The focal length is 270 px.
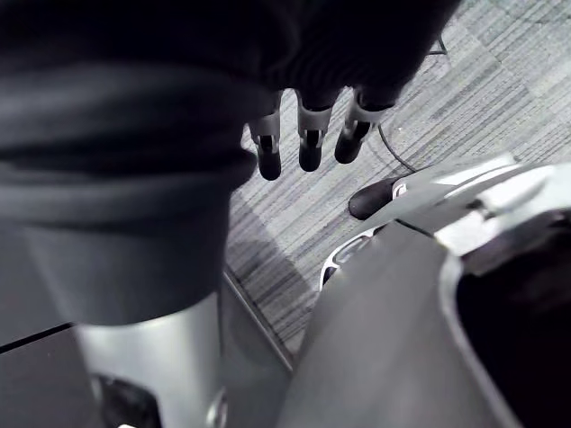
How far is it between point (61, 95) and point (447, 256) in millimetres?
123

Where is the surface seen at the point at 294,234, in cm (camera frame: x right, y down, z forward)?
(2.2, 4.8, 63.2)

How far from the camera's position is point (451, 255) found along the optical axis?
10.7 cm

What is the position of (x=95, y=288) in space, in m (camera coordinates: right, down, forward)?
(-0.043, 0.017, 0.060)

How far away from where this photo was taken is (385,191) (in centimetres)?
55.6

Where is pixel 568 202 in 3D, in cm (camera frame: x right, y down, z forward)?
(11.3, -0.4, 11.0)

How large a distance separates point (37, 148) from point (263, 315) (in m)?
0.651

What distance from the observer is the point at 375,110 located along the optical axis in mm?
116

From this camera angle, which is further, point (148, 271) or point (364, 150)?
point (364, 150)

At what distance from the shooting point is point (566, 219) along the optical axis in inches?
4.28

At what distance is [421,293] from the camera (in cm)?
10.2

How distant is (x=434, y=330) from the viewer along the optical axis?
8.8 cm

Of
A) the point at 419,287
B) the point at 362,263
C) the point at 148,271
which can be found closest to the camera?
the point at 148,271

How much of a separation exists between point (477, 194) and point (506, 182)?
0.039ft

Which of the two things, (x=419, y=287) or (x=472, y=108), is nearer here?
(x=419, y=287)

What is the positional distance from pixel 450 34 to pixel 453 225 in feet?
1.984

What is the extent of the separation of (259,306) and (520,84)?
0.693m

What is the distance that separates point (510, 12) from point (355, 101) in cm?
65.4

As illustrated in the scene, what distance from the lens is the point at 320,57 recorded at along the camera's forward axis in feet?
0.239

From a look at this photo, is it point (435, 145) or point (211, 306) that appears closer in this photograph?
point (211, 306)

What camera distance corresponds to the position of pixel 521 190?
4.65 inches

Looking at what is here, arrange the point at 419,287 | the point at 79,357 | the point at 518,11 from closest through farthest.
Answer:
the point at 419,287
the point at 79,357
the point at 518,11

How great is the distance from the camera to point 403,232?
0.490ft
